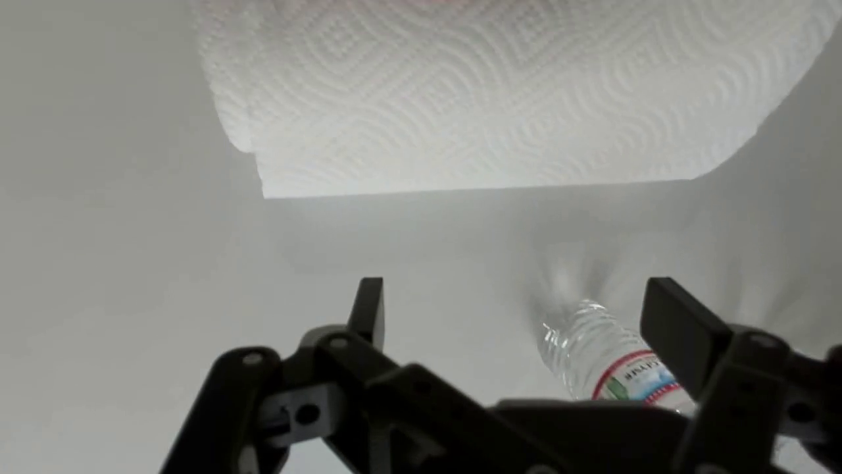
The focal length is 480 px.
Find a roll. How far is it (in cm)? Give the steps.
Pixel: (487, 99)
Endpoints: (213, 99), (783, 99)
Size in pixels = 783 - 213 = 570 px
Real size ≈ 28.9 cm
Distance = focal length · real size / size in pixels = 480 · 28.9 / 570 = 24.3 cm
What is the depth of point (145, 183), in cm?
32.0
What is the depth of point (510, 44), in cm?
22.1
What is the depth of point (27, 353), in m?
0.338
